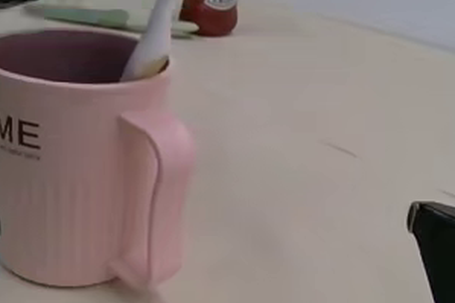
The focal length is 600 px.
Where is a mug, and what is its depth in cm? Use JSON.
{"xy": [70, 181], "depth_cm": 23.3}
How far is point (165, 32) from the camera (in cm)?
23.1
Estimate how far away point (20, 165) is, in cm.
23.4
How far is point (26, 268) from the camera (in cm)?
26.1
